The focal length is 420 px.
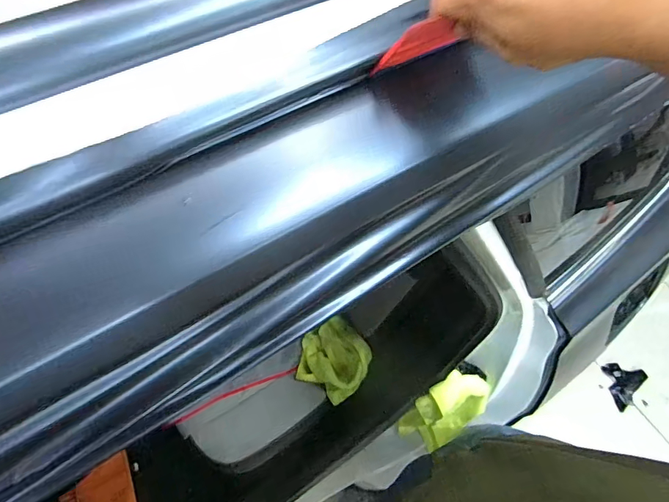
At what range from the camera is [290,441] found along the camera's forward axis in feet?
3.669

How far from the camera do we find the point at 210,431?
1056 millimetres

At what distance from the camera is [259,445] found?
1.086 m

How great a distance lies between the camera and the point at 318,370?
43.43 inches

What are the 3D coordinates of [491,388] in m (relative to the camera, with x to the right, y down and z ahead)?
(0.324, 0.282, 0.849)

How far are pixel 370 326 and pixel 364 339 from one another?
0.036 metres

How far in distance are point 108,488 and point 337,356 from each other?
0.822 meters

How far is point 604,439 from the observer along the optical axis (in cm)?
178.9

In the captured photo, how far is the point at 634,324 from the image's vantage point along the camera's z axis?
78.03 inches

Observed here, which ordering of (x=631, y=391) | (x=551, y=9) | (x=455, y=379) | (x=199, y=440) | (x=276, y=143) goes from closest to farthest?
(x=551, y=9), (x=276, y=143), (x=455, y=379), (x=199, y=440), (x=631, y=391)

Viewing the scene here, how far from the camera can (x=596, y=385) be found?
71.83 inches

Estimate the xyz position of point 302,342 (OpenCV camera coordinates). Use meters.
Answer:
(-0.087, 0.255, 1.184)

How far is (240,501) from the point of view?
1146 mm

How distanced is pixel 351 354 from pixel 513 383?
0.392 m

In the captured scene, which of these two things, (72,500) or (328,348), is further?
(72,500)

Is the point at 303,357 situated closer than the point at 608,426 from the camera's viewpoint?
Yes

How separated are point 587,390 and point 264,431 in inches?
59.74

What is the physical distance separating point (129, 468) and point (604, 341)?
1.353 metres

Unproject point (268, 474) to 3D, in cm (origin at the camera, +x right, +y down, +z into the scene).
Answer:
(-18.0, 61.1, 116.7)

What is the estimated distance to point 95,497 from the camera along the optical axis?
1.274 meters

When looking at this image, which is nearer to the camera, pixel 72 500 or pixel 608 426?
pixel 72 500

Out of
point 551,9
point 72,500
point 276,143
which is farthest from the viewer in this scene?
point 72,500

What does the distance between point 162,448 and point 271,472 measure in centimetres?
39.3
